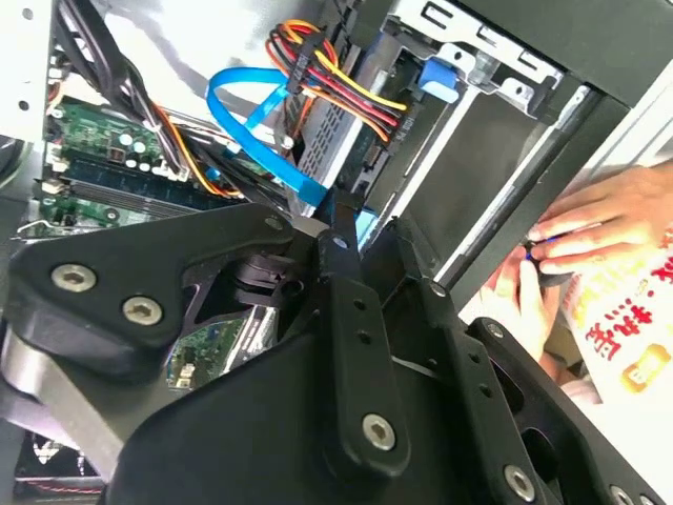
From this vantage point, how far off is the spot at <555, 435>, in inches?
3.6 in

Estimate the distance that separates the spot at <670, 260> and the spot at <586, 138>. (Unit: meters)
0.538 m

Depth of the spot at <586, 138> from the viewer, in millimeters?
186 mm

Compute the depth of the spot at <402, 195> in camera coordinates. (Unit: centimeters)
20.7 cm

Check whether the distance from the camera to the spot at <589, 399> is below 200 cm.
yes

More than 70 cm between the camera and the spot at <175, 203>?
no

